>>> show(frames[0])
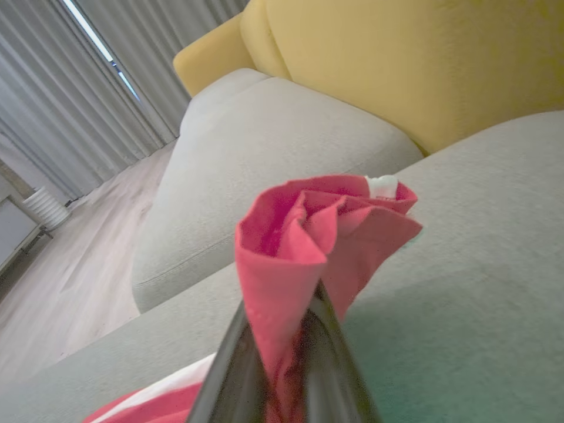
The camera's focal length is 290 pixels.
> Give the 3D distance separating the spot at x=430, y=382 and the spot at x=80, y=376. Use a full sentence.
The actual distance between the spot at x=430, y=382 and the spot at x=80, y=376 is close to 0.32 m.
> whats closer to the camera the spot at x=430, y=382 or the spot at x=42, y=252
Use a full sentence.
From the camera's viewpoint, the closer of the spot at x=430, y=382 and the spot at x=42, y=252 is the spot at x=430, y=382.
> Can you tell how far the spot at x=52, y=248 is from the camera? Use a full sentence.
The camera's distance to the spot at x=52, y=248 comes out to 2.27 m.
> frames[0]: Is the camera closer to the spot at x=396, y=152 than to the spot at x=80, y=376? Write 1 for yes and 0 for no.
0
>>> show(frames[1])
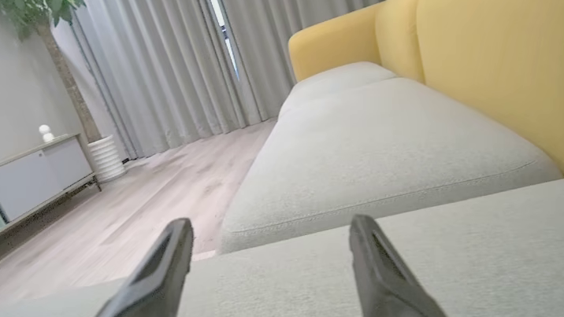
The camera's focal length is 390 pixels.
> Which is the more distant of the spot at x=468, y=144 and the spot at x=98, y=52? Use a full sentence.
Out of the spot at x=468, y=144 and the spot at x=98, y=52, the one further from the camera is the spot at x=98, y=52.
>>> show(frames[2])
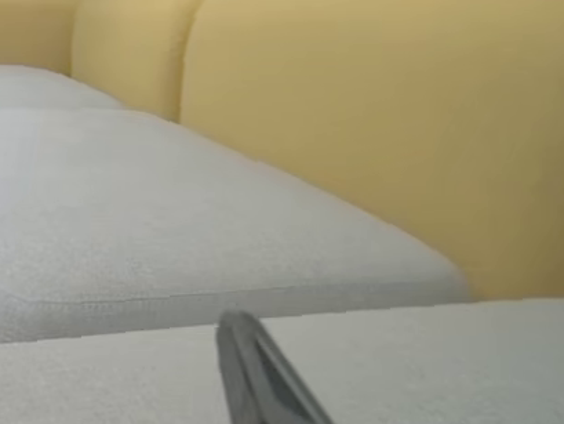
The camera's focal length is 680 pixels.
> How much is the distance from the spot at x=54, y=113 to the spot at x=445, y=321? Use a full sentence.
In the real scene, the spot at x=54, y=113 and the spot at x=445, y=321 are separated by 1.07 m, point to point.
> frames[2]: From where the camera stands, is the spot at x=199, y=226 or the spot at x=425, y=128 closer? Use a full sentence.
The nearer to the camera, of the spot at x=199, y=226 and the spot at x=425, y=128, is the spot at x=199, y=226.
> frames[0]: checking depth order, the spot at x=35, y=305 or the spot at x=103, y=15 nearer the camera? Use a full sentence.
Looking at the spot at x=35, y=305 and the spot at x=103, y=15, what sits nearer the lens is the spot at x=35, y=305.
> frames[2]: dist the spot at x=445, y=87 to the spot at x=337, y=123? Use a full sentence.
As the crow flies, the spot at x=445, y=87 to the spot at x=337, y=123 is 0.22 m.
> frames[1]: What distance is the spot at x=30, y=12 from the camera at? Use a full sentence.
The spot at x=30, y=12 has a depth from the camera of 3.03 m.
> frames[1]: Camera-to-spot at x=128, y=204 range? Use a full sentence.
The photo places the spot at x=128, y=204 at a depth of 2.38 m.
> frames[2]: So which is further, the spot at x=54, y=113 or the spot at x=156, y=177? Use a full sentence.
Looking at the spot at x=54, y=113 and the spot at x=156, y=177, the one further back is the spot at x=54, y=113.
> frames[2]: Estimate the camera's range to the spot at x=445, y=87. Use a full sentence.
The distance from the camera to the spot at x=445, y=87 is 0.94 m.
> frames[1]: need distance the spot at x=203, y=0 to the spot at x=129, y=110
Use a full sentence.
The actual distance between the spot at x=203, y=0 and the spot at x=129, y=110 is close to 1.28 m.
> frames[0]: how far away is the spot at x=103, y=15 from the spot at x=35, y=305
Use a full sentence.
The straight-line distance between the spot at x=35, y=305 and the spot at x=103, y=15 is 2.66 m.
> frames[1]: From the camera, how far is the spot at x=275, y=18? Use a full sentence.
The spot at x=275, y=18 lies at roughly 3.54 m from the camera.
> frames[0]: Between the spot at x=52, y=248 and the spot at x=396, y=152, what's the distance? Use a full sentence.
From the spot at x=52, y=248 to the spot at x=396, y=152 it is 2.74 m.
